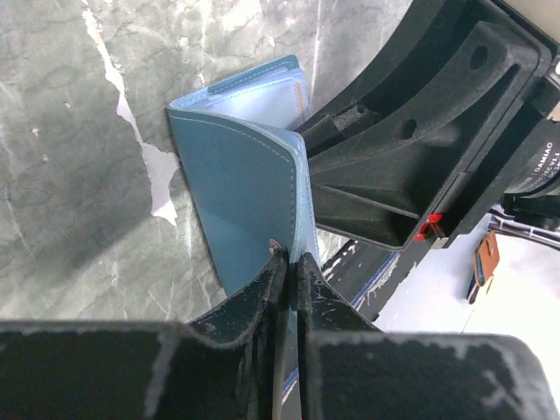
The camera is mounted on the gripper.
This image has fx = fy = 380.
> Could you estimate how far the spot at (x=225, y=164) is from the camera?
153mm.
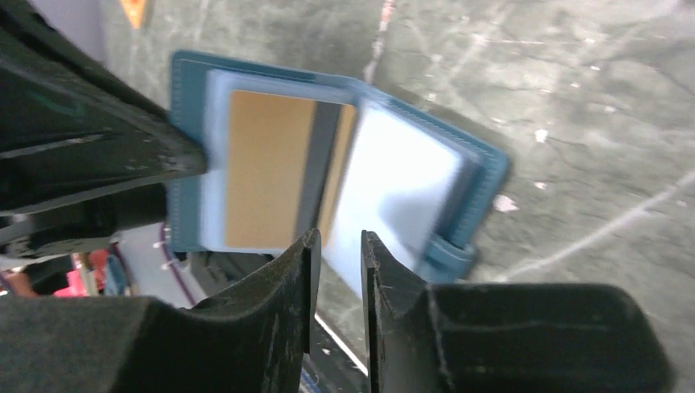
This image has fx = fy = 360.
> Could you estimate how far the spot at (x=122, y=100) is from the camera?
143mm.
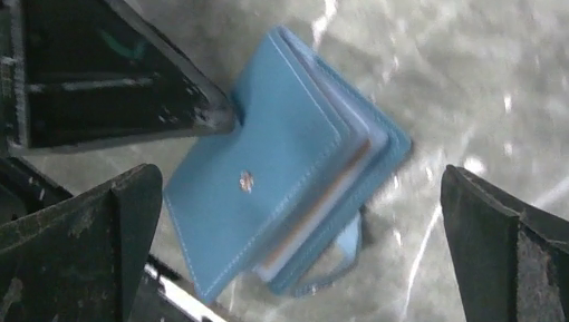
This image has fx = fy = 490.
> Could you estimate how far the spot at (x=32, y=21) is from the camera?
164mm.
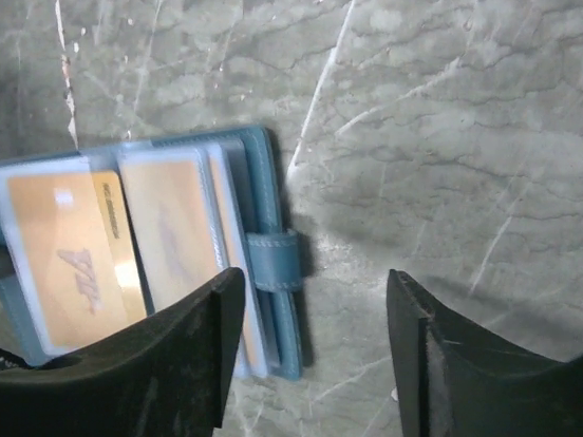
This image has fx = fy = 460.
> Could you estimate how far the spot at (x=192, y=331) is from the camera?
105mm.
